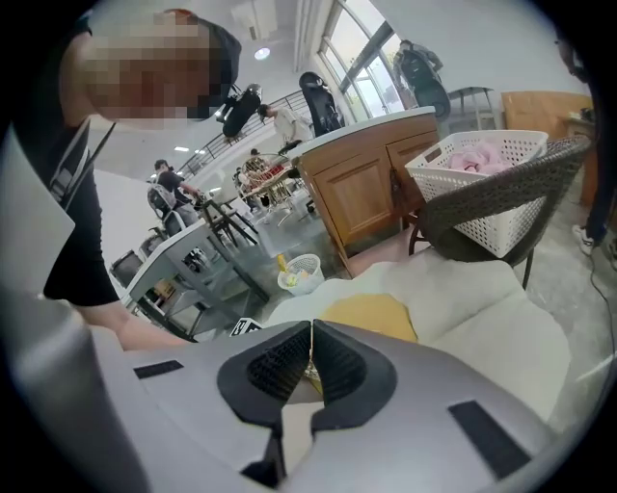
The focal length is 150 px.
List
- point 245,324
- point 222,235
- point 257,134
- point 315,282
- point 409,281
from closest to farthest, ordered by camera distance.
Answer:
point 245,324 → point 409,281 → point 315,282 → point 222,235 → point 257,134

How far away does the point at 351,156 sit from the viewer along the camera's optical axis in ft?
1.406

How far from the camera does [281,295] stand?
3.900 feet

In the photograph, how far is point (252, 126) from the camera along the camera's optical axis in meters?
4.476

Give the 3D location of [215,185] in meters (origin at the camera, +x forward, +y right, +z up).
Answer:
(5.141, -4.004, 2.482)

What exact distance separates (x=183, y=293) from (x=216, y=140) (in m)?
6.497

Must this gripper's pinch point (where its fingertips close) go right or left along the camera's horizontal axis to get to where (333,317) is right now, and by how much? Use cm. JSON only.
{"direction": "right", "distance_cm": 8.1}

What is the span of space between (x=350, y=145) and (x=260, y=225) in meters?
2.081

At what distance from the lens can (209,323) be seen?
32.45 inches

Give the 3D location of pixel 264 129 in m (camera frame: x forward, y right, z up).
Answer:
(4.584, -1.823, 4.455)

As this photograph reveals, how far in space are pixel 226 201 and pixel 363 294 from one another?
4.903 ft

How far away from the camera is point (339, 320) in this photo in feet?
1.497

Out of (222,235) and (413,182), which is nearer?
(413,182)

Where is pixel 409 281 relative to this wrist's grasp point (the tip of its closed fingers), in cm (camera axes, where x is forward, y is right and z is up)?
(27.9, 30.0, -5.8)

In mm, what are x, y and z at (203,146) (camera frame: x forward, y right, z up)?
(4372, -4340, 3952)

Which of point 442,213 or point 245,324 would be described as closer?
point 442,213

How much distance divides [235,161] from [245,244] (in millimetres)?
5026

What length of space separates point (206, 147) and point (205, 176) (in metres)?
1.205

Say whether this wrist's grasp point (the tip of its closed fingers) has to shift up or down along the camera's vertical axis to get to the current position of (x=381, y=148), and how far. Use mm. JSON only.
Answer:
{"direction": "up", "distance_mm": 384}

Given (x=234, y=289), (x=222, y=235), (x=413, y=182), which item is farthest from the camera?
(x=222, y=235)

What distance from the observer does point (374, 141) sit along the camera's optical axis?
0.407m

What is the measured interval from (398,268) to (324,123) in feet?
3.936

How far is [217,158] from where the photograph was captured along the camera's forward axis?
4759 mm

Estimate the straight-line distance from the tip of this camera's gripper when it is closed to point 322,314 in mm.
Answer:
466

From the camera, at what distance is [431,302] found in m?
0.283

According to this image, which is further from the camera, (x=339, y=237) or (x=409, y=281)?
(x=339, y=237)

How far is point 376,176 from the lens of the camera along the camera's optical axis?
461 mm
